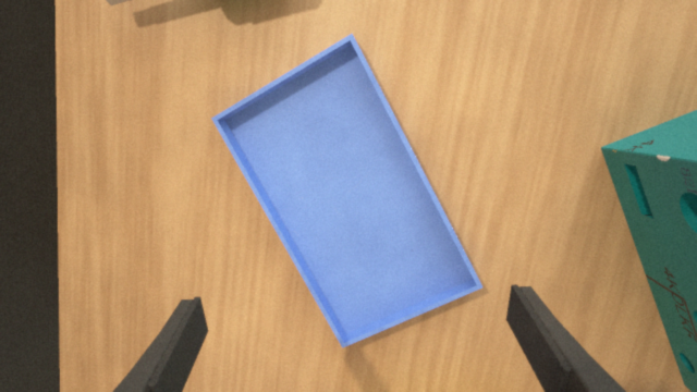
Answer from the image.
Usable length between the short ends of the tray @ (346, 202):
13.3 cm
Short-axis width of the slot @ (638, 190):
0.9 cm
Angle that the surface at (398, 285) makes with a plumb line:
90 degrees
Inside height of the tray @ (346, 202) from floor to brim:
0.9 cm
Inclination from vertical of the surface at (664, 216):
0 degrees
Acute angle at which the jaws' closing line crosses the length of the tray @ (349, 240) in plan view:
64 degrees
